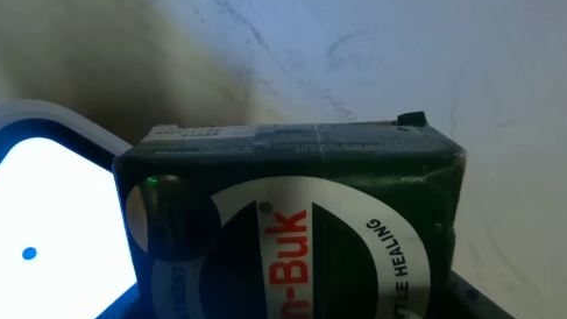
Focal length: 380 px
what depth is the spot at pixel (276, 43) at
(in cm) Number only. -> 16
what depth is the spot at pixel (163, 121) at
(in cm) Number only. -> 20
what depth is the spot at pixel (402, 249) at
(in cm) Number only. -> 7
